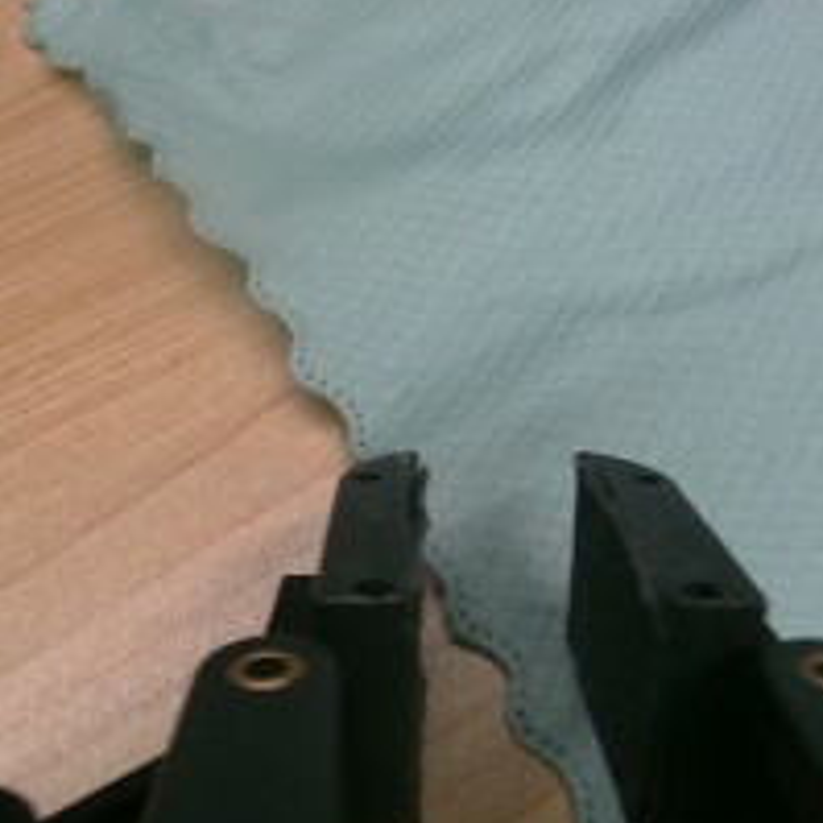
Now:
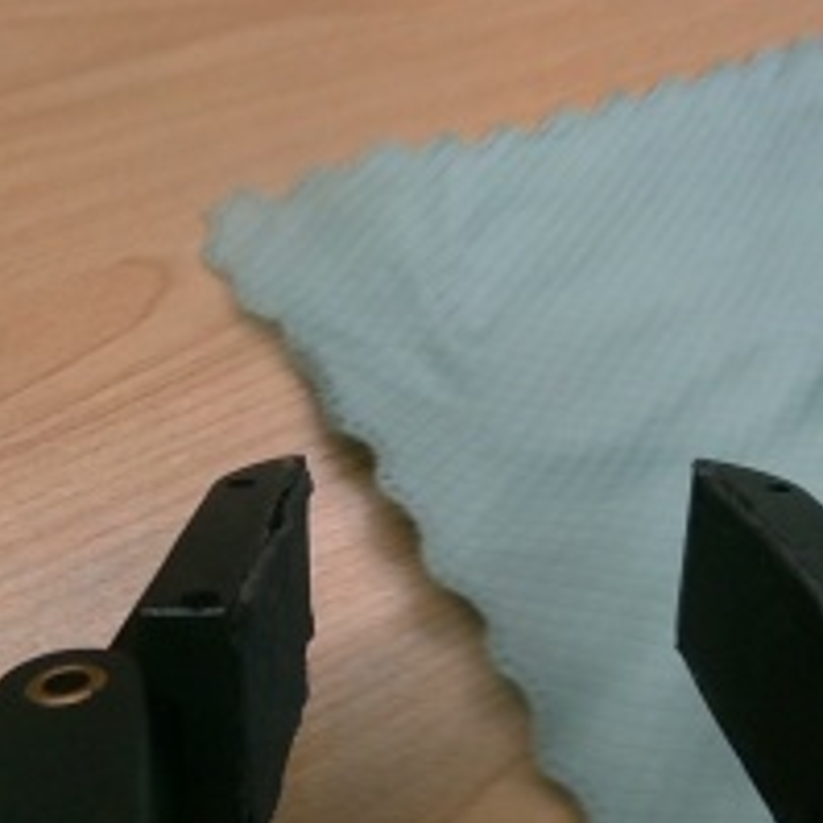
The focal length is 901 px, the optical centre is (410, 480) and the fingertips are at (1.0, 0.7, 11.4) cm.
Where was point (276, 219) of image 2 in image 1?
out of view
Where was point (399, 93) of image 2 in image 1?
out of view
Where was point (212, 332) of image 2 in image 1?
[29, 94]
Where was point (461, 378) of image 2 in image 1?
[256, 103]
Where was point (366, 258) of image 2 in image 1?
[170, 16]
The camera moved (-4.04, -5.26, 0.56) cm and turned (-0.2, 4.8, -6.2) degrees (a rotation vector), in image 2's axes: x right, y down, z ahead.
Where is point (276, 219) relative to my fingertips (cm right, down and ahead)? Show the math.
Same point in image 1: out of view, so can't triangulate
Estimated depth ≈ 15.9 cm
Right of the camera = (x - centre x) * depth / focal length = (276 - 410) * 15.9 / 901 = -2.4 cm
Down from the camera = (y - centre y) * depth / focal length = (219 - 480) * 15.9 / 901 = -4.6 cm
From the fingertips = (right, down, depth) - fingertips = (-2.4, -4.6, 15.9) - (1.0, 0.7, 11.4) = (-3.4, -5.3, 4.5) cm
Would closing now pinch that exact spot? no
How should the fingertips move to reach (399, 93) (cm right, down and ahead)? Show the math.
Same point in image 1: out of view, so can't triangulate
Estimated depth ≈ 17.9 cm
Right of the camera = (x - centre x) * depth / focal length = (399 - 410) * 17.9 / 901 = -0.2 cm
Down from the camera = (y - centre y) * depth / focal length = (93 - 480) * 17.9 / 901 = -7.7 cm
From the fingertips = (right, down, depth) - fingertips = (-0.2, -7.7, 17.9) - (1.0, 0.7, 11.4) = (-1.2, -8.4, 6.5) cm
Would closing now pinch that exact spot? no
